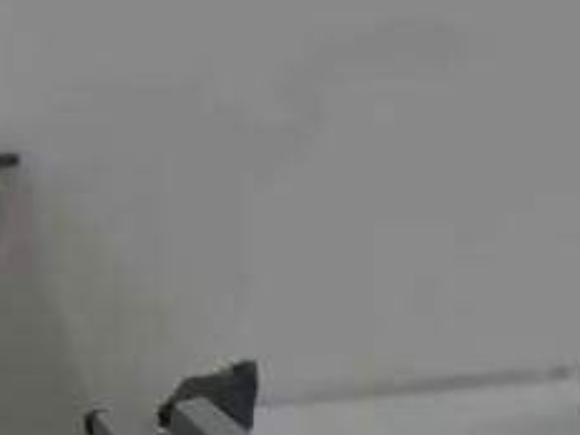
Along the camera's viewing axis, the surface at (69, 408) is 70.0 cm out.
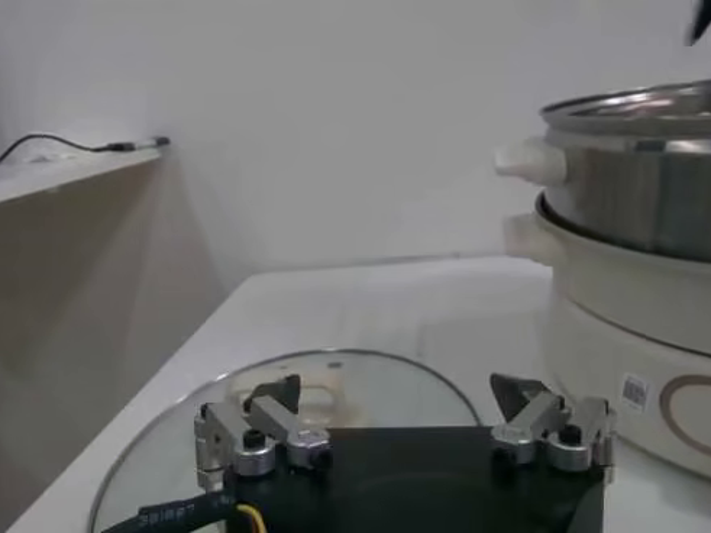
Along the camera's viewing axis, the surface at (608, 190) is 27.8 cm out.
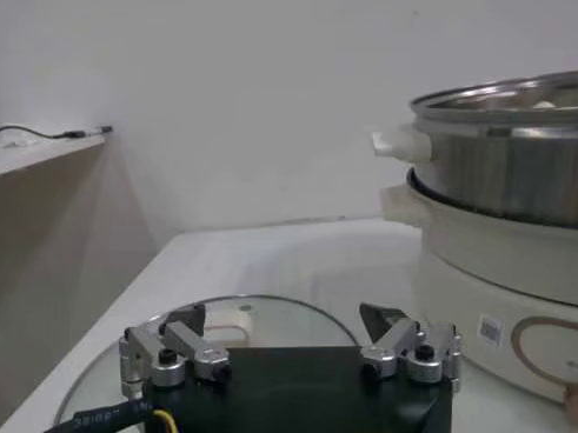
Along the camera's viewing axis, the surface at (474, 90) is 44.5 cm out.
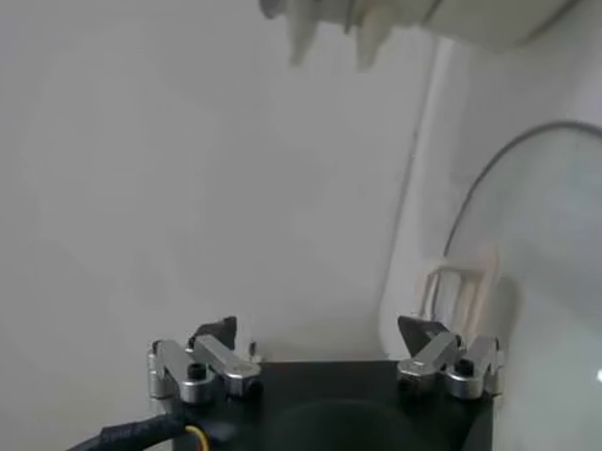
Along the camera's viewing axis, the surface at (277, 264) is 71.2 cm out.
